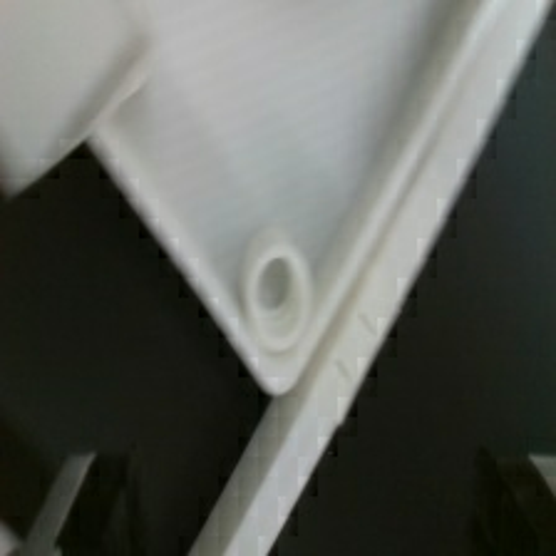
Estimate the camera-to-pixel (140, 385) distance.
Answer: roughly 22.2cm
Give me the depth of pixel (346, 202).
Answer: roughly 22.9cm
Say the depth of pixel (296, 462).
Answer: roughly 22.1cm
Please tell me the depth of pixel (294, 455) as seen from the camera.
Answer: roughly 22.0cm
